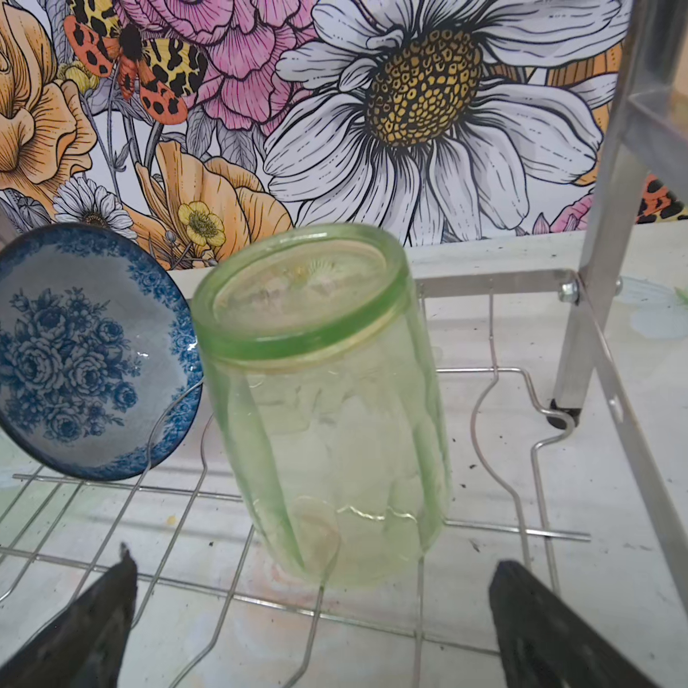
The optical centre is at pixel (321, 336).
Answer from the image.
Q1. Could you estimate how far the green tumbler is from the gripper's fingertips in each direction? Please give signed x, y, z in mm, where the axes are x right, y down, z forward.
A1. [2, -48, -3]

